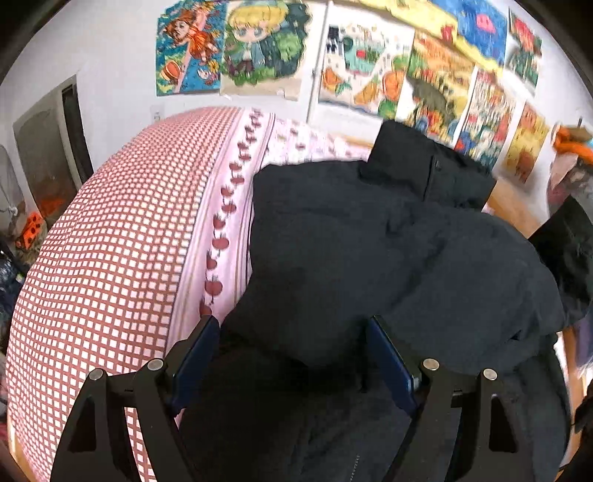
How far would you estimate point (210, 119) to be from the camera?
328 millimetres

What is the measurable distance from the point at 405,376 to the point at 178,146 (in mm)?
348

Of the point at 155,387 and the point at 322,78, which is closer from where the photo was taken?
the point at 155,387

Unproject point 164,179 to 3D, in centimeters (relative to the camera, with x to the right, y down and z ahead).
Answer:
(-15.2, -9.2, 22.9)

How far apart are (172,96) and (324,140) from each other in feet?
1.902

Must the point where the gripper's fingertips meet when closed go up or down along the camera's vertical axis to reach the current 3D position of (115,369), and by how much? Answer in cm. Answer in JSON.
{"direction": "down", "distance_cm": 5.0}

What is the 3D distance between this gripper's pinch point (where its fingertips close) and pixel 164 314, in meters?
0.108

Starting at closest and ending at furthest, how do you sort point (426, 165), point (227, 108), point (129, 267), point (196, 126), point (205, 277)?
point (129, 267), point (205, 277), point (426, 165), point (196, 126), point (227, 108)

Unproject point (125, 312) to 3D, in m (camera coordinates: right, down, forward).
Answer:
(-0.136, 0.045, 0.145)

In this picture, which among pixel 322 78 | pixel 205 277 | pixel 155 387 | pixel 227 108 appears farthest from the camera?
pixel 322 78

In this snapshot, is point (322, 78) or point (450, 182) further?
point (322, 78)

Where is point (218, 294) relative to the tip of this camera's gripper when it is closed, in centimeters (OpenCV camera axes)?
(-6.9, -0.1, 7.4)

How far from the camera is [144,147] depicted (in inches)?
10.19

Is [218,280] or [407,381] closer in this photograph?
[407,381]

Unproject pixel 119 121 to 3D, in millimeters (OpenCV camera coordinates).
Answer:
(-703, -551, 599)

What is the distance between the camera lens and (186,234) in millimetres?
204

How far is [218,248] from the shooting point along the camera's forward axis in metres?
0.228

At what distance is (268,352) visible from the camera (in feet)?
0.483

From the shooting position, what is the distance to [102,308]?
5.49 inches

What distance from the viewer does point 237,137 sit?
12.74 inches

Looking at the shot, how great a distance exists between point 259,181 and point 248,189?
23 mm

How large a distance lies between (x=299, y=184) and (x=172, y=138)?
0.215 metres

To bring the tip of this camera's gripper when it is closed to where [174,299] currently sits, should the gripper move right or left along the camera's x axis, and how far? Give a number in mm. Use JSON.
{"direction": "left", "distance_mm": 98}

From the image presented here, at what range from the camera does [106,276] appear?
0.505 ft

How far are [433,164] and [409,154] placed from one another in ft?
0.127

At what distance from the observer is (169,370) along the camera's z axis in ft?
0.224

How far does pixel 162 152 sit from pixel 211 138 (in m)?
0.078
